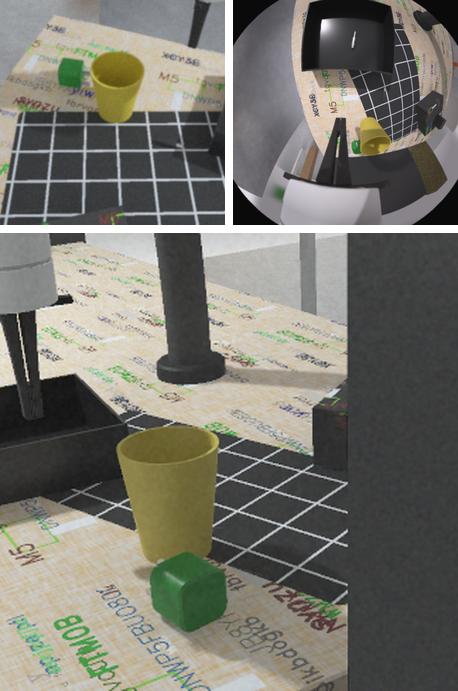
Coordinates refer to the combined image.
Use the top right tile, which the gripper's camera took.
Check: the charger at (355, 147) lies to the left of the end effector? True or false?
False
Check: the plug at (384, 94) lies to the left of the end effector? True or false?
False
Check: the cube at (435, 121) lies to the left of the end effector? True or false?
False
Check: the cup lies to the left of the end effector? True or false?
False
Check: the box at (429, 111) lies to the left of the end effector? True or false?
False
